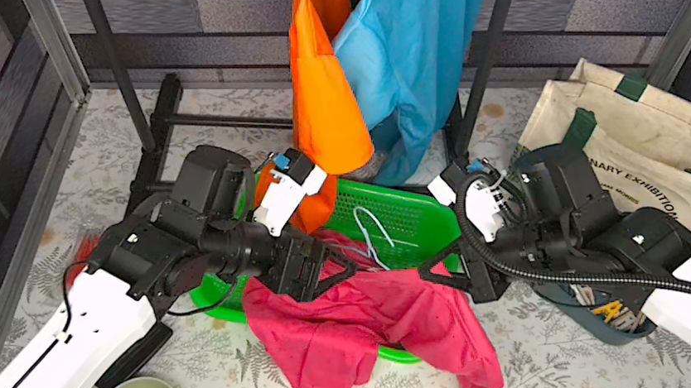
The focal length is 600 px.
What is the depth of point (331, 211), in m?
0.884
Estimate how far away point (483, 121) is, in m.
1.183
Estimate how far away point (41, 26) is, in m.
1.119
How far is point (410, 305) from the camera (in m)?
0.741
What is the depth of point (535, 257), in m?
0.605
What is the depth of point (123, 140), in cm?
115.1
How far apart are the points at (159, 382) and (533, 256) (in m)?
0.518
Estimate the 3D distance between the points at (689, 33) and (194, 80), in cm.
98.3
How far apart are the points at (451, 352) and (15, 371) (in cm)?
46.4
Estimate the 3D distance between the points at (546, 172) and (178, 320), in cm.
61.6
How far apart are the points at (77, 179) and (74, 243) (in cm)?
14.7
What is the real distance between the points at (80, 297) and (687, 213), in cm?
79.3
